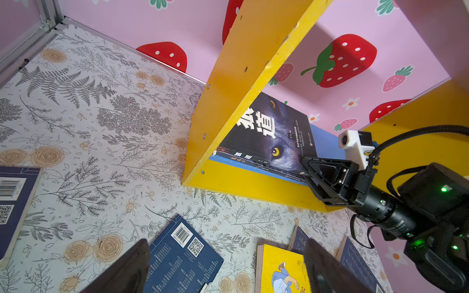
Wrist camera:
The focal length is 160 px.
> Is the navy book at column 184, row 265's pixel column index in the image higher than the dark wolf-eye book at column 269, row 138's?
No.
> Keeping the yellow book at column 281, row 267 visible while masking the navy book at column 184, row 265, from which side of the image should a card slide in: left or right?
Left.
> Sweeping upward from the bottom border of the picture, would the dark wolf-eye book at column 269, row 138 be reached before the navy book at column 184, row 265?
No.
